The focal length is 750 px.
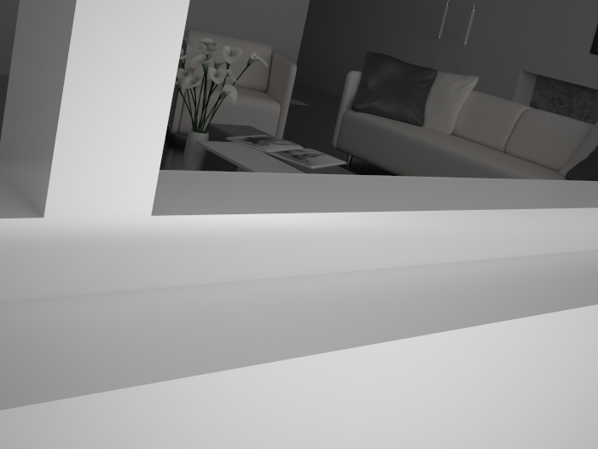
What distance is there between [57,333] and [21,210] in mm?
90

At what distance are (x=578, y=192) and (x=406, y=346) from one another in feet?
1.49

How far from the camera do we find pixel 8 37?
590 centimetres

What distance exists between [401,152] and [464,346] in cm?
372

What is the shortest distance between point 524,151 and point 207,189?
4.65 meters

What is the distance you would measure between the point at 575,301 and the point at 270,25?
22.5ft

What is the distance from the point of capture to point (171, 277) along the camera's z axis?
0.60 meters

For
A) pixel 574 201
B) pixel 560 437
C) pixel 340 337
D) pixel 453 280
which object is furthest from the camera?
pixel 560 437

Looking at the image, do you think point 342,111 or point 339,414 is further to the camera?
point 342,111

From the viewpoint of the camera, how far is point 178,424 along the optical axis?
110cm

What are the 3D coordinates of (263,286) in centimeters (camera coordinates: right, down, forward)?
(-3, 5, 64)

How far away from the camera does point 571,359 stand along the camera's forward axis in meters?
1.76

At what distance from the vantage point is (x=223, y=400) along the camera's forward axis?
1.13 meters

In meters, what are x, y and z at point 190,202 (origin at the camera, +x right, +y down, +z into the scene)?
(-0.09, -0.02, 0.62)

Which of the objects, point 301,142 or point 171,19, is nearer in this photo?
point 171,19

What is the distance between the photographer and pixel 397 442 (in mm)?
1442

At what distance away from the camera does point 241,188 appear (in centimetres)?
69

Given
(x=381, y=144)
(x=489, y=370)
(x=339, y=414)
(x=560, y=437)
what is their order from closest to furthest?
(x=339, y=414) < (x=489, y=370) < (x=560, y=437) < (x=381, y=144)

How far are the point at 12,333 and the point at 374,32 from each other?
340 inches

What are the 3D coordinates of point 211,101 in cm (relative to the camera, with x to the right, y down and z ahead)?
(-57, -81, 492)

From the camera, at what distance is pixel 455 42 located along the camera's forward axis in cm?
777

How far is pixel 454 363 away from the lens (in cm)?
147

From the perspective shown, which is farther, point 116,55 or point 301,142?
point 301,142
